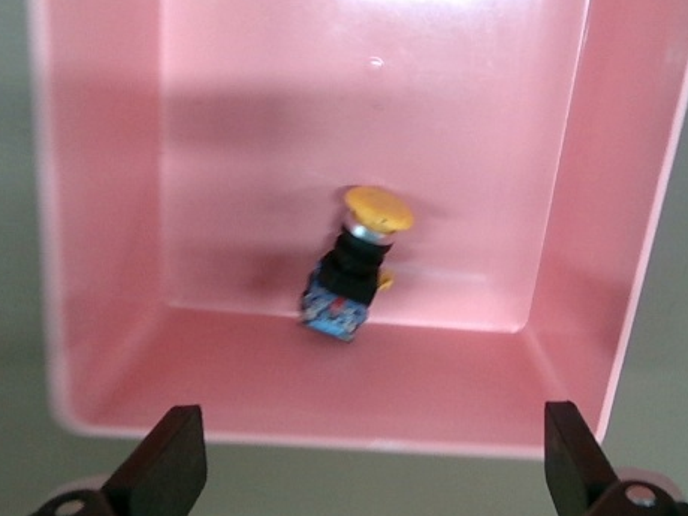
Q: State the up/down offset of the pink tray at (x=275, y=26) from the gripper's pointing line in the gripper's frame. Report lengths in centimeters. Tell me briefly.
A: Roughly 13.5 cm up.
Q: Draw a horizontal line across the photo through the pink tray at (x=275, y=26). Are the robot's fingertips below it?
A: Yes.
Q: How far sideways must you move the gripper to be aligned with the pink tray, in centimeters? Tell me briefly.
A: From here, 5.9 cm to the left.
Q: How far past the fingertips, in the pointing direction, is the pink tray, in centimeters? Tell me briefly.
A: About 15.1 cm along the axis.
